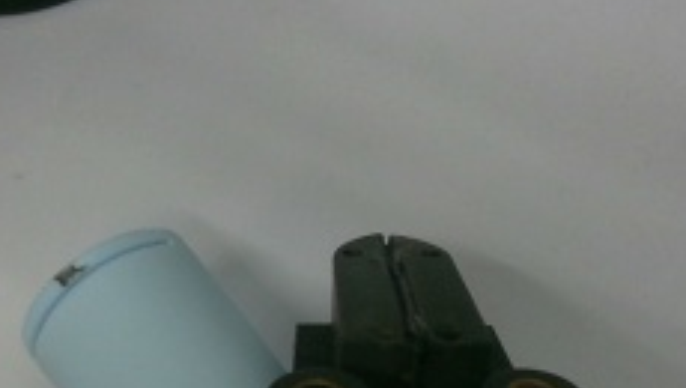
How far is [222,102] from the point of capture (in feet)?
0.44

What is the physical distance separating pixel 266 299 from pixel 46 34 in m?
0.08

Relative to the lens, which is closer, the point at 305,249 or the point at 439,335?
the point at 439,335

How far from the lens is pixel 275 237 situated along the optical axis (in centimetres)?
12.3

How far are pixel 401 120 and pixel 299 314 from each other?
4.3 cm

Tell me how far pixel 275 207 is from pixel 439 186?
0.104 feet

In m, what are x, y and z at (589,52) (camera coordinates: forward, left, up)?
(0.133, -0.049, 0.028)

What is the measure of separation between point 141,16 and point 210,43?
0.02 meters

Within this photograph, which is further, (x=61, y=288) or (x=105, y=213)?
(x=105, y=213)

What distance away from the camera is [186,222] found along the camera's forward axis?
12.5 cm

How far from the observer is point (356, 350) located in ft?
0.24

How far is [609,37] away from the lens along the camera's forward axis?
0.13 m

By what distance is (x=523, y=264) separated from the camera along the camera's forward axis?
119 millimetres

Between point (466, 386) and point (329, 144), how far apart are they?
0.218 feet

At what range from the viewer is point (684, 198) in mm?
121

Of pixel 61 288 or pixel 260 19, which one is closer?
pixel 61 288

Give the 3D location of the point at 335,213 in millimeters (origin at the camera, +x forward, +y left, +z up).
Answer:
(124, 1, -4)

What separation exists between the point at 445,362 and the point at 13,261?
0.09 metres

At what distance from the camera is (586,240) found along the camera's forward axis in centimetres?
12.0

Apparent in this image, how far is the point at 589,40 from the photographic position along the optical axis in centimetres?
13.4

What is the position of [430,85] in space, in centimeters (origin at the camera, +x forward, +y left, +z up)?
(13.3, -1.8, 2.2)
